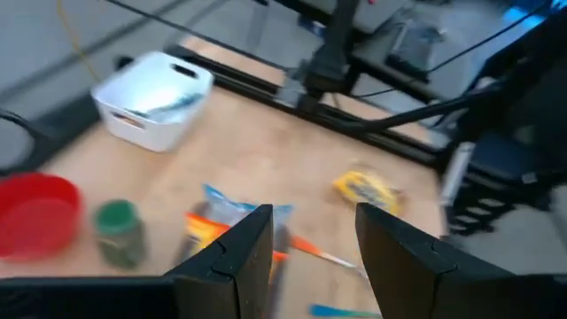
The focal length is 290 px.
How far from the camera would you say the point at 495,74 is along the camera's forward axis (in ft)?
4.750

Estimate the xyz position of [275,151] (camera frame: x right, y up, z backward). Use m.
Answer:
(-0.021, 0.022, -0.613)

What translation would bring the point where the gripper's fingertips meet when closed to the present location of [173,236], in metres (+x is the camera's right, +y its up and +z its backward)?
(-0.181, -0.092, -0.323)

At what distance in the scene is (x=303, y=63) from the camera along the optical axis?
783 mm

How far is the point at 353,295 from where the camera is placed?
0.447 metres

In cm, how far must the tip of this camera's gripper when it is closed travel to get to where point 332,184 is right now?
49.3

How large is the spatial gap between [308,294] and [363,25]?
32.22 inches

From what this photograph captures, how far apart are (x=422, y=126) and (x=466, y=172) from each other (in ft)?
0.604

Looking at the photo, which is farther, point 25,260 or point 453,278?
point 25,260

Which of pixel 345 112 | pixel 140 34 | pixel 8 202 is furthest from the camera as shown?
pixel 140 34

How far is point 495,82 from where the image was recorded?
563mm

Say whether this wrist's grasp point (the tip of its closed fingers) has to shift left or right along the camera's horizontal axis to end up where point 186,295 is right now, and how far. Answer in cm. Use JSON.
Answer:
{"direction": "left", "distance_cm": 2.3}

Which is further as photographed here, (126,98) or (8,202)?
(126,98)

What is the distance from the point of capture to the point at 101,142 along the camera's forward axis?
1.659ft

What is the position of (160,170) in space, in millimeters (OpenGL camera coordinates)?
(-220, -14, -503)

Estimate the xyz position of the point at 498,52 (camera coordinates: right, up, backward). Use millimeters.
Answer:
(1064, 549, -1420)

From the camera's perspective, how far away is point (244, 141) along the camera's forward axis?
0.608 m

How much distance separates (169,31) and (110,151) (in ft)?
7.801

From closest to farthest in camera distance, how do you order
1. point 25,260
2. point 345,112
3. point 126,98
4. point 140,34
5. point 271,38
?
point 25,260
point 126,98
point 345,112
point 140,34
point 271,38

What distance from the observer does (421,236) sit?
0.249 feet

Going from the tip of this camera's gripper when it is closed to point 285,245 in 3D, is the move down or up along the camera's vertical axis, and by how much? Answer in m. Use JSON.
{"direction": "down", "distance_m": 0.094}

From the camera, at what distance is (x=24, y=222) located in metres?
0.384

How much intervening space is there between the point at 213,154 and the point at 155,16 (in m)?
2.622

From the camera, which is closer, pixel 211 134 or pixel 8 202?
pixel 8 202

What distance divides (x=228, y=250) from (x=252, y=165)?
0.503m

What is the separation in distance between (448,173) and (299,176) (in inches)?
14.24

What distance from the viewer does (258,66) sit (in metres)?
0.813
